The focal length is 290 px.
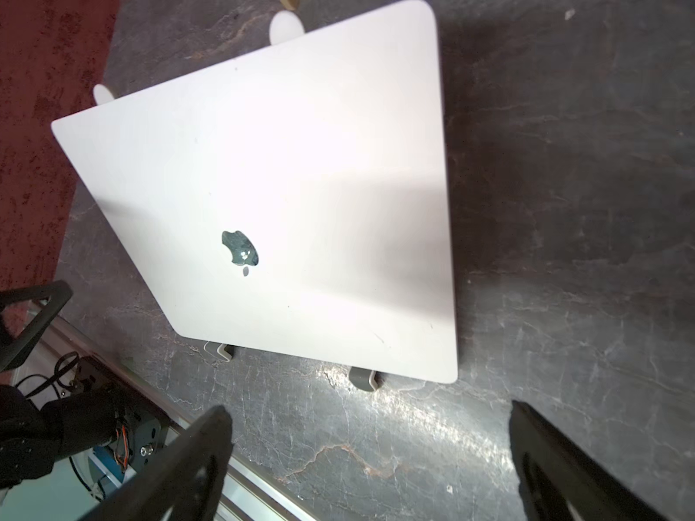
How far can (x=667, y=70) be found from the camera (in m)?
0.179

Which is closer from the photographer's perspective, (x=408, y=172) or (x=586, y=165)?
(x=408, y=172)

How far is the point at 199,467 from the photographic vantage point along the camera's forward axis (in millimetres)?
83

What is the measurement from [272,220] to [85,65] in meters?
0.612

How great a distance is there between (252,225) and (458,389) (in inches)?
7.64

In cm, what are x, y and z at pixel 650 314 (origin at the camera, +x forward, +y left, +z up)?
(17.5, -19.3, -3.2)

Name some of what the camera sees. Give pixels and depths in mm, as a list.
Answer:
- laptop lid (269, 181): 188 mm

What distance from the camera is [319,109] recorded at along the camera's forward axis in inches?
5.97

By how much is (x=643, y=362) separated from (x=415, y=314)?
0.479 ft

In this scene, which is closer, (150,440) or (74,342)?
(150,440)

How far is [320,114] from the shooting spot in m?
0.153

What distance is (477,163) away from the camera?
0.230 m

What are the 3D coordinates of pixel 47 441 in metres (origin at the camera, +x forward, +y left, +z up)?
(0.312, 0.296, -0.168)

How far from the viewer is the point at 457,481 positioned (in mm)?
220

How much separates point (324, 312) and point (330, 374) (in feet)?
0.252

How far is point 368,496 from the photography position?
0.823 feet

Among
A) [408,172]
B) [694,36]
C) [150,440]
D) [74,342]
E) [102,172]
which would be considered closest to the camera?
[408,172]

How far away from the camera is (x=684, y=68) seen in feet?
0.574
